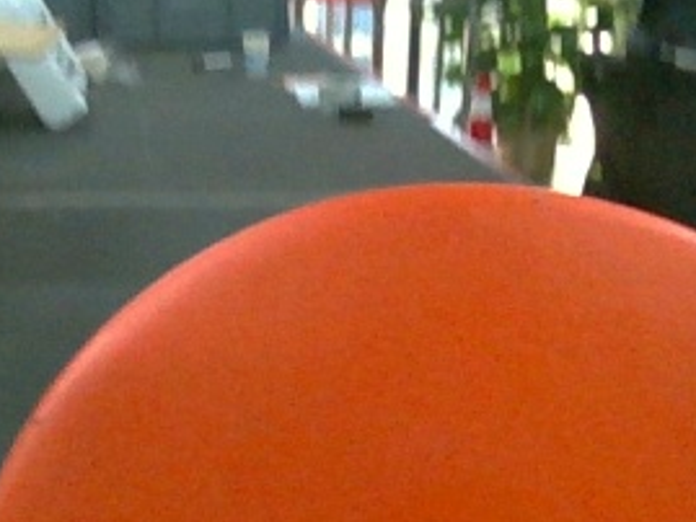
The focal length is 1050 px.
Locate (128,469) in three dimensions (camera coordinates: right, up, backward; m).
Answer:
(-0.014, -0.013, -0.065)

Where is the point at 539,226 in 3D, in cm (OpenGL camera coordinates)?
(1.3, 0.2, -7.6)

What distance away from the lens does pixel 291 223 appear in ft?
0.25

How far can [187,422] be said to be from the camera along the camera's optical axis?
6.6cm

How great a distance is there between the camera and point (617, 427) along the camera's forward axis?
0.07 m

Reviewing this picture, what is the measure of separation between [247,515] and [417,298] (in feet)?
0.06

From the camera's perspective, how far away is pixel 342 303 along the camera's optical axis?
0.07 metres

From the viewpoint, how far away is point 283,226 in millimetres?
77

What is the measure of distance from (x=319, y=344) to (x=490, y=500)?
15 mm

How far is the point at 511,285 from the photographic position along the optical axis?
7.2cm

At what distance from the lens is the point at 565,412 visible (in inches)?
2.61

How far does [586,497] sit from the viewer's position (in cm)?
6.4

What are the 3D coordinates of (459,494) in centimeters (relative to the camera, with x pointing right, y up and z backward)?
(0.7, -1.4, -6.3)

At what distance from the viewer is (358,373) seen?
6.7cm

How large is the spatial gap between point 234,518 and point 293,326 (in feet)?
0.04
